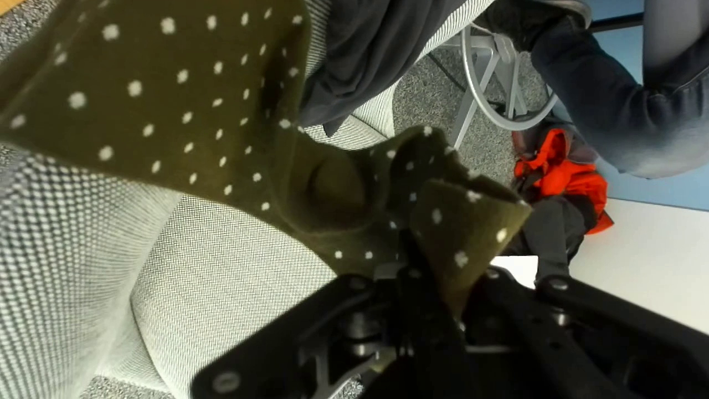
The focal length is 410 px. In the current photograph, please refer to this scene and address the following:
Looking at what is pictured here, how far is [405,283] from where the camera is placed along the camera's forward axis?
0.404ft

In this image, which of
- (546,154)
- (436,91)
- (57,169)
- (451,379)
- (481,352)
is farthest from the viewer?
(546,154)

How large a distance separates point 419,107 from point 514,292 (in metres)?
1.264

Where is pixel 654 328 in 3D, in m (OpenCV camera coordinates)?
(0.074, 0.032, 0.101)

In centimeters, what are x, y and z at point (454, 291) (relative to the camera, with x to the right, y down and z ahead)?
(3.1, 2.8, 12.6)

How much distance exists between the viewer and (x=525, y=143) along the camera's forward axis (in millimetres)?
1667

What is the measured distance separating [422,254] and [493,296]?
0.032 metres

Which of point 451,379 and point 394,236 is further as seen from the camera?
point 394,236

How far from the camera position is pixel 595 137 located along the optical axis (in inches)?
27.46

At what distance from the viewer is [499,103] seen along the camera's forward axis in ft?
4.995

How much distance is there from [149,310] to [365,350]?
1.239 ft

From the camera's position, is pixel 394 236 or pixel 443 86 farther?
pixel 443 86

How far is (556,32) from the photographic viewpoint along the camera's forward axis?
0.835 metres

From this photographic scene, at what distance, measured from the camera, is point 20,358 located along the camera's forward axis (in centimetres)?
14.0

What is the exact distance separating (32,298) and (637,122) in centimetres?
74.8

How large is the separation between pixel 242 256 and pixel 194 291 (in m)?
0.063

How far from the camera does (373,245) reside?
0.549 ft

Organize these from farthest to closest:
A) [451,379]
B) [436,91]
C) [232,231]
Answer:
[436,91] > [232,231] > [451,379]

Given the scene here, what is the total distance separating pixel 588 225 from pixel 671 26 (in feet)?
3.653

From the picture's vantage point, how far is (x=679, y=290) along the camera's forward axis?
1371mm

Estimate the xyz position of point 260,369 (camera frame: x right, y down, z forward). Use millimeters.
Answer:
(-20, 36, 87)

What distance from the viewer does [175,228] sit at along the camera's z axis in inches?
16.64

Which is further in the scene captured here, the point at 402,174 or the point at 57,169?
the point at 402,174
